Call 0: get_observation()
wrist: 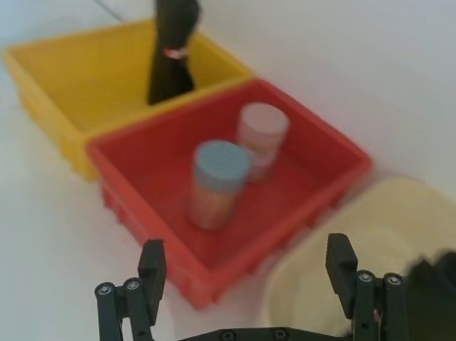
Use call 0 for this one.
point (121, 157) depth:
37.9 cm
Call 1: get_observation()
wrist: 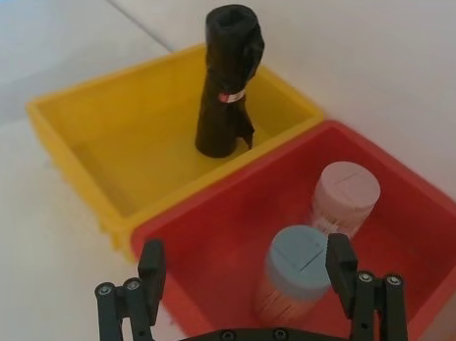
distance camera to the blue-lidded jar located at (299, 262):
26.0 cm
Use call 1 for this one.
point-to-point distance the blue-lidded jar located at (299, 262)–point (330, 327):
9.2 cm
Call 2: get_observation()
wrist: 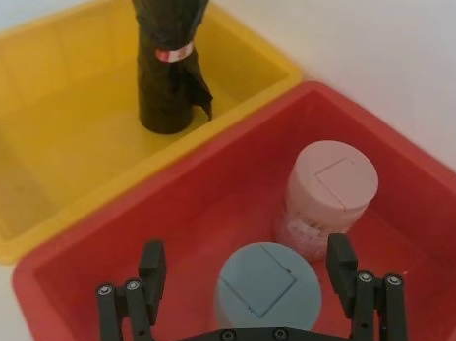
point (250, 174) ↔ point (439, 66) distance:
14.6 cm
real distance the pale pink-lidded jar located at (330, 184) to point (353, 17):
11.8 cm
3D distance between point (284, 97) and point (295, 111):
1.5 cm
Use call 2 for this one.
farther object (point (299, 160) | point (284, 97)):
Point (284, 97)
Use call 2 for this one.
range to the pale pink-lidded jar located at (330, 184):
21.9 cm
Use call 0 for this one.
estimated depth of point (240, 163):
34.6 cm
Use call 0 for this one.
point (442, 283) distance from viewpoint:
20.5 cm
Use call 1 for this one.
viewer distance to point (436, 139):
32.6 cm
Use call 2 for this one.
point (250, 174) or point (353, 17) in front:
Point (353, 17)
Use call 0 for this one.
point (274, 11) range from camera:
43.7 cm
